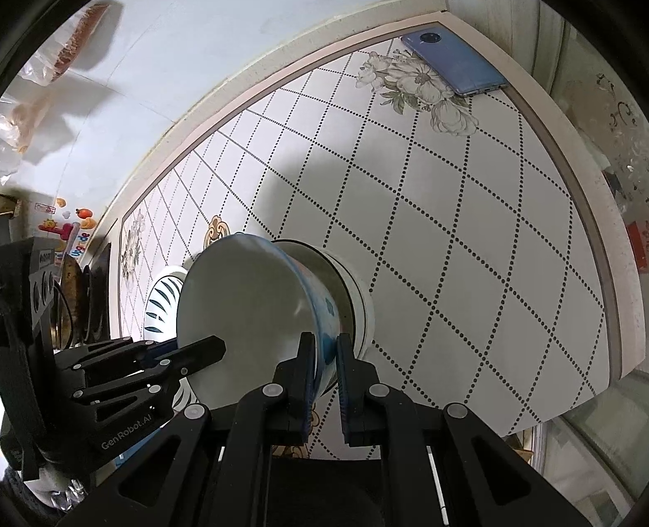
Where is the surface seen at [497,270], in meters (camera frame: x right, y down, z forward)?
(0.142, 0.004, 0.177)

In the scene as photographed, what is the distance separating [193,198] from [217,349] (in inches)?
12.00

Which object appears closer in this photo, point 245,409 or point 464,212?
point 245,409

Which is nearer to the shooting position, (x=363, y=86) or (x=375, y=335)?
(x=375, y=335)

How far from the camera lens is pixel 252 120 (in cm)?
34.3

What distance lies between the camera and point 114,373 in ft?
0.385

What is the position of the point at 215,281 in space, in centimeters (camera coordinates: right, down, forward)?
(-6.6, 1.1, 14.5)

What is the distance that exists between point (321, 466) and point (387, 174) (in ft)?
1.004

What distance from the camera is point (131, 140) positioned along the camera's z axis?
0.380m

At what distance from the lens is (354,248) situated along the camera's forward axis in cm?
23.6

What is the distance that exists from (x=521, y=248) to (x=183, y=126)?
1.858 ft

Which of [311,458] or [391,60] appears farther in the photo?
[391,60]

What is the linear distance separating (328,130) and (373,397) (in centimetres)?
28.5

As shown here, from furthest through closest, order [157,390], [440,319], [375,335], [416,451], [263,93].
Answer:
[263,93]
[375,335]
[440,319]
[157,390]
[416,451]

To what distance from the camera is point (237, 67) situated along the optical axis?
0.327 meters

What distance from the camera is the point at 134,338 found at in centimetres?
41.5

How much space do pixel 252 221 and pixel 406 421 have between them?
28.1cm

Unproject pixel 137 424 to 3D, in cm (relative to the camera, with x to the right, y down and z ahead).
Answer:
(-8.1, 6.8, 7.1)

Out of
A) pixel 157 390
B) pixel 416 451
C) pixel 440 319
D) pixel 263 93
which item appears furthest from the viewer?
pixel 263 93

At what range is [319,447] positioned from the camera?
21.3 centimetres

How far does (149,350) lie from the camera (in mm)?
138

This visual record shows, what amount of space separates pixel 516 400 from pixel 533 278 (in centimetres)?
10.4

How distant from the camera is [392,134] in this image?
0.780ft
